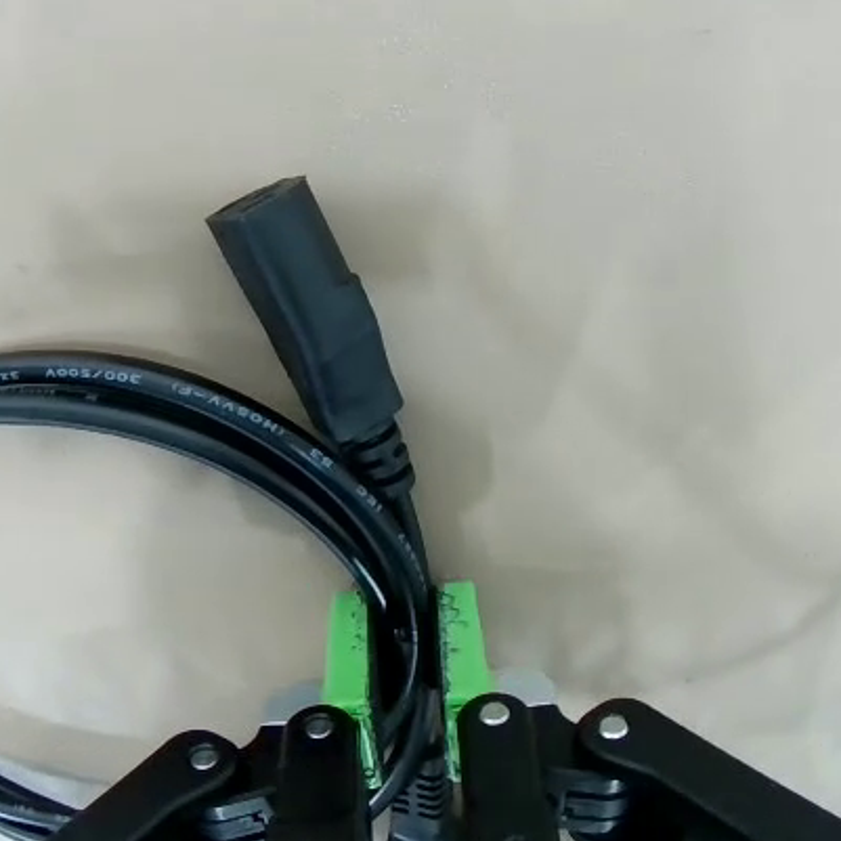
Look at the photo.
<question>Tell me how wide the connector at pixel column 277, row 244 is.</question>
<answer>Around 1.8 cm.</answer>
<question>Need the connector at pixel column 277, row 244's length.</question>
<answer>Around 4.8 cm.</answer>
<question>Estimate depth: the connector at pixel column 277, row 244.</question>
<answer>Around 11.4 cm.</answer>
